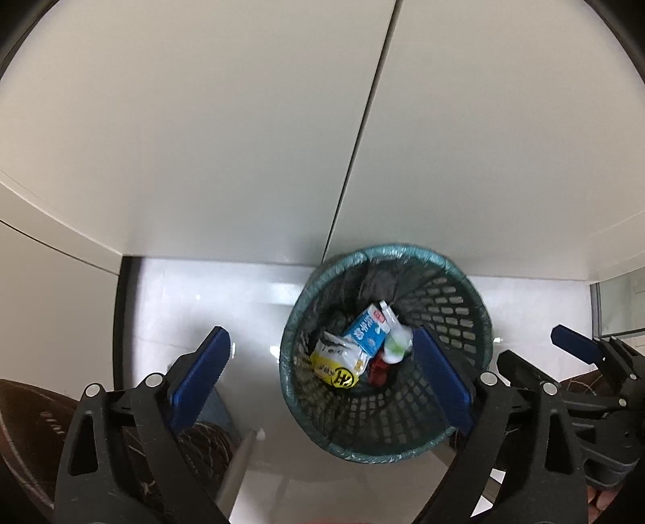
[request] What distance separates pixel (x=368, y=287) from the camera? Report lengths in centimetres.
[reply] That's 39.5 cm.
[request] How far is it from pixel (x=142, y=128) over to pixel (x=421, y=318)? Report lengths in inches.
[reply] roughly 18.1 in
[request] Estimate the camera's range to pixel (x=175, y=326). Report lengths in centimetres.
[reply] Depth: 49.0 cm.
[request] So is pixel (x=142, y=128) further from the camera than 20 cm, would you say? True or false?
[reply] false
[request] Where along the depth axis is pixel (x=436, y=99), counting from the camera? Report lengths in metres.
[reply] 0.093 m or so.
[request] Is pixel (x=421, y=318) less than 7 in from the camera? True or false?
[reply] false
